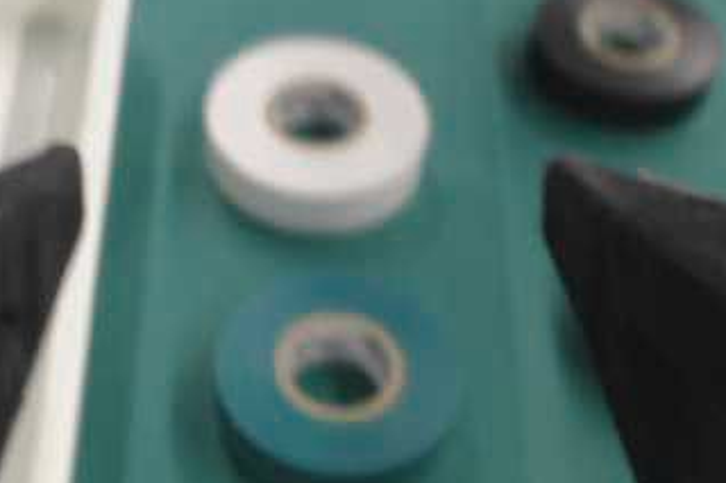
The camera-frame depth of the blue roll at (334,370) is 44 cm.
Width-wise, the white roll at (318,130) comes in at 7 cm.
